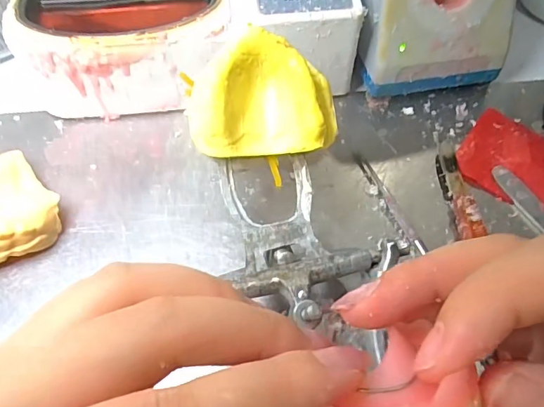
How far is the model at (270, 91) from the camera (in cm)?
19.3
